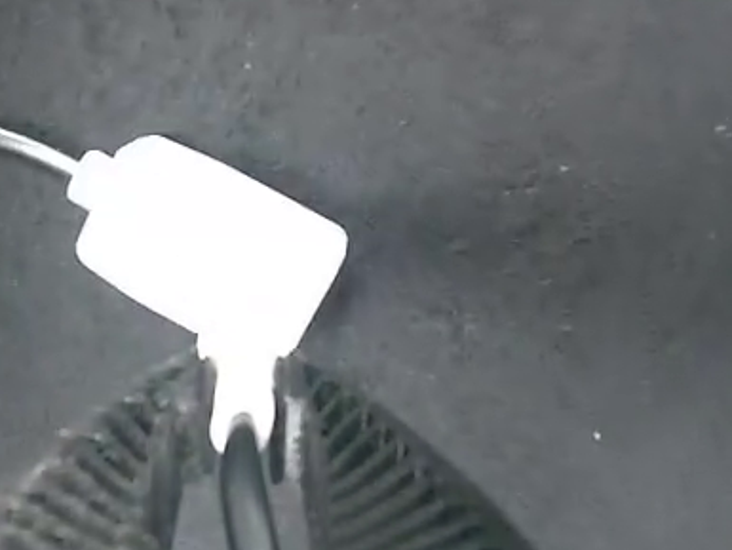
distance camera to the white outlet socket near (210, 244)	15.2 centimetres.
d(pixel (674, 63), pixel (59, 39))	12.2 centimetres.
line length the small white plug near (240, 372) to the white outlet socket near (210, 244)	2.8 centimetres.
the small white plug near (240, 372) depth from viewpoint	13.5 centimetres.
